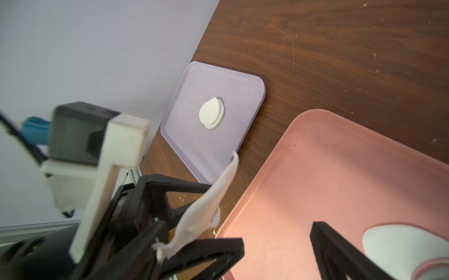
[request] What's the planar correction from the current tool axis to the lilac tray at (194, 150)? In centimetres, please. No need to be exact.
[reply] left: 9 cm, then down: 9 cm
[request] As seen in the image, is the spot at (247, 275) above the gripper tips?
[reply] no
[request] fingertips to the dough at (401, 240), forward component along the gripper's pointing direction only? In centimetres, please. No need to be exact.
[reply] 3 cm
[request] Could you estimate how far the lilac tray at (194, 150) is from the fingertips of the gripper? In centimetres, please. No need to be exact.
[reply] 29 cm
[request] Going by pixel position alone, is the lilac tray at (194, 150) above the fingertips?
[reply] yes
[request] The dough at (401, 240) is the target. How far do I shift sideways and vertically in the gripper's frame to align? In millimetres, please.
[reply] right: 158 mm, then down: 54 mm
